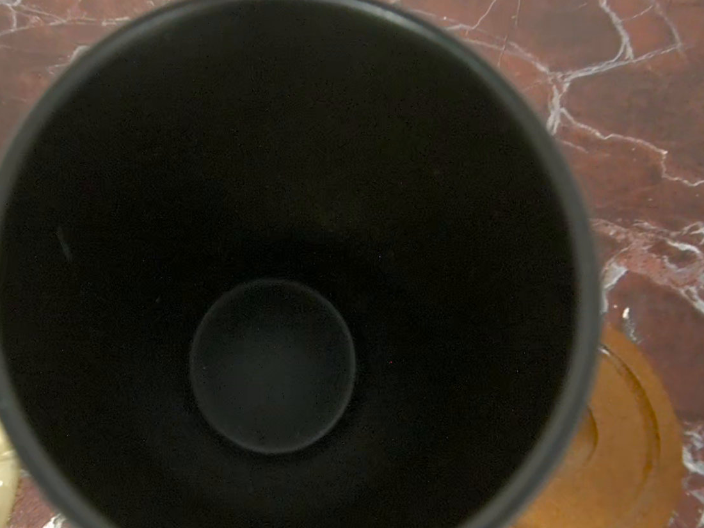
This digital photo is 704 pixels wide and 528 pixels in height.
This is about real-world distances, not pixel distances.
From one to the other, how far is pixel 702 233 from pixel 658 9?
0.444 ft

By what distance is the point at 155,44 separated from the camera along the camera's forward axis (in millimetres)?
73

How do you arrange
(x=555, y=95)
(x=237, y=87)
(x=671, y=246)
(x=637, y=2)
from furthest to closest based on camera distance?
(x=637, y=2), (x=555, y=95), (x=671, y=246), (x=237, y=87)

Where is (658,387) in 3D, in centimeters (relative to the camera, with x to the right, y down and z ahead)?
(13.4, 5.4, 22.3)

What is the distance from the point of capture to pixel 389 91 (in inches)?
3.51

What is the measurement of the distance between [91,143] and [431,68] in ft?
0.20

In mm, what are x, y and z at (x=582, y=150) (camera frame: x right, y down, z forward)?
(121, -56, 272)

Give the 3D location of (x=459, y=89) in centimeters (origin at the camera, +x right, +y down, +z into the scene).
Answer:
(1.7, -2.8, 8.2)

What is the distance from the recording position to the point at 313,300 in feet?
0.49

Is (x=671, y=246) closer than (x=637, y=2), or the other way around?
(x=671, y=246)

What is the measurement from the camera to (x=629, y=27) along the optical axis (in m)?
0.30

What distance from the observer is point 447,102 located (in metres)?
0.09

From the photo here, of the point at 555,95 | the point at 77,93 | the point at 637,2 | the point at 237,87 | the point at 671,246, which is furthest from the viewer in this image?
the point at 637,2

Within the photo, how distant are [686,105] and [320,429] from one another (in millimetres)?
279

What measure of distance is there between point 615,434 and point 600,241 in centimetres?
9.2

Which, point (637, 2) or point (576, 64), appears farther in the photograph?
point (637, 2)

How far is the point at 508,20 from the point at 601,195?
4.47 inches

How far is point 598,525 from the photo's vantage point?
0.20 m

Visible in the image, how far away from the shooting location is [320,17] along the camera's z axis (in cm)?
8.0

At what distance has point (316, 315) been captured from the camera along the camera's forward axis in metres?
0.15

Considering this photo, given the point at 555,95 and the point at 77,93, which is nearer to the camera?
the point at 77,93

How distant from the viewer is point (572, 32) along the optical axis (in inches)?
11.75

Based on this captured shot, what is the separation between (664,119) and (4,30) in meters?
0.39
